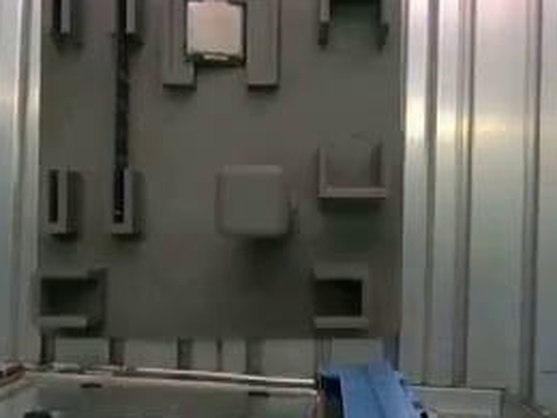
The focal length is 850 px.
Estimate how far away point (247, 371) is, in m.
0.49
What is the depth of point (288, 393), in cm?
42.0
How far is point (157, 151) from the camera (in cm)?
48.8
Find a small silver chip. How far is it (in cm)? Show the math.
Pixel: (213, 20)
Opposite edges: (215, 1), (215, 61)
Apparent span = 61 - 1 = 60 px
Real span ~ 3.4 cm
Depth = focal length * real span / apparent span = 850 * 3.4 / 60 = 48.2 cm
